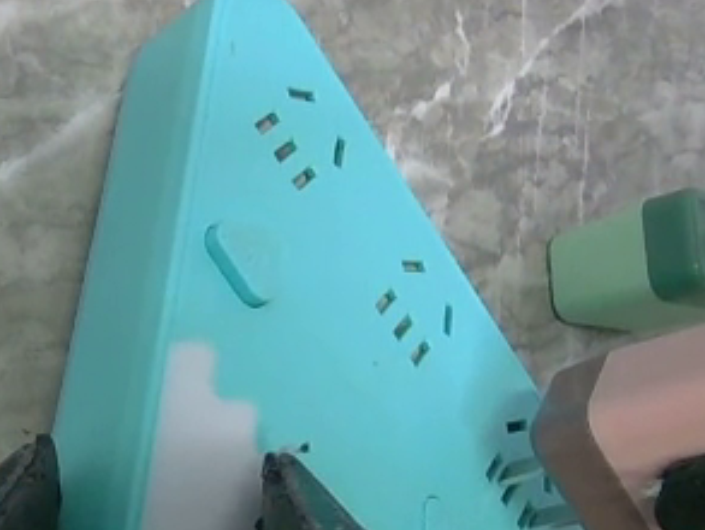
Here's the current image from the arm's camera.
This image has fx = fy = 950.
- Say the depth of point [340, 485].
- Around 16.4 cm.
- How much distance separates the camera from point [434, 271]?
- Looks like 20.6 cm.
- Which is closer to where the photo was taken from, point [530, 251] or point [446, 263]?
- It's point [446, 263].
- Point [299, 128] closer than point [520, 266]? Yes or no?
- yes
